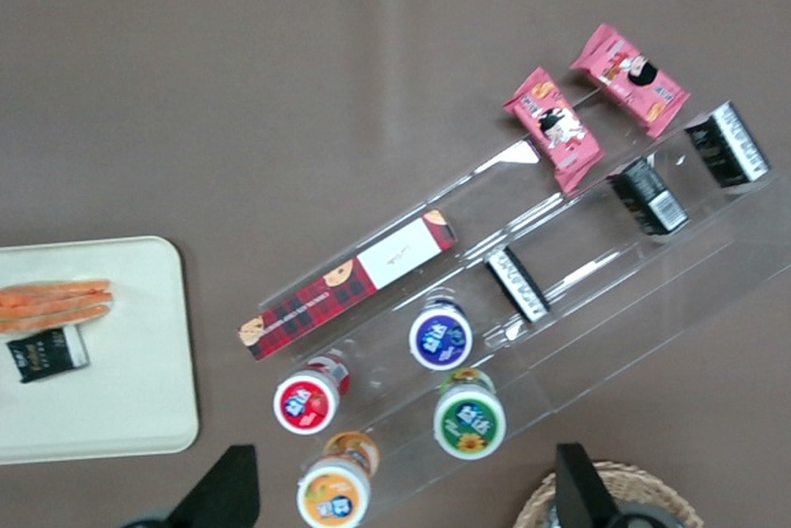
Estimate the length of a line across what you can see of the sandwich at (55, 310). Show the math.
Real size ≈ 4.7 cm
Edges: (54, 283), (57, 326)
Size in the image = √((57 − 54)² + (326 − 283)²) = 43 px
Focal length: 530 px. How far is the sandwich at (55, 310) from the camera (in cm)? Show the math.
Distance = focal length × real size / size in the image = 530 × 4.7 / 43 = 57.9 cm
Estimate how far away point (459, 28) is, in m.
0.616
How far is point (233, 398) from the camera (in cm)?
64.5
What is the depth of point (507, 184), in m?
0.624
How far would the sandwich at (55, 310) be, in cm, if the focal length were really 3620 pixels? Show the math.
Distance = focal length × real size / size in the image = 3620 × 4.7 / 43 = 395.7 cm
